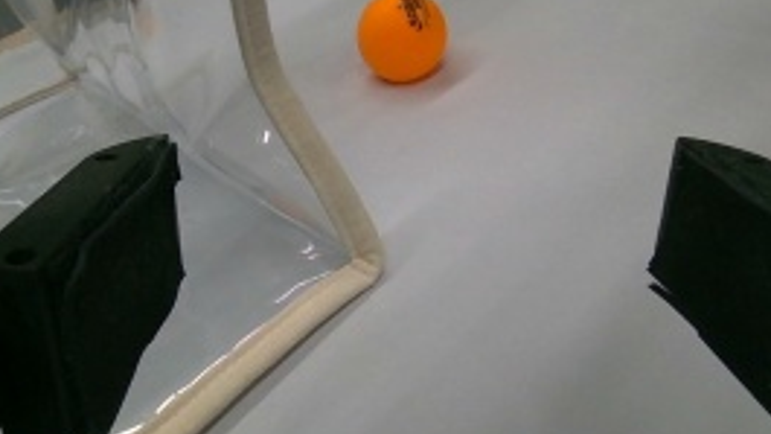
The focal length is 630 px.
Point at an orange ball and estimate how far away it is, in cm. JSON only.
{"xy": [402, 24], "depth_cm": 26.5}
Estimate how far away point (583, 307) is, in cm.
17.3
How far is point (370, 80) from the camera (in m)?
0.293
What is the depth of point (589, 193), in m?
0.209
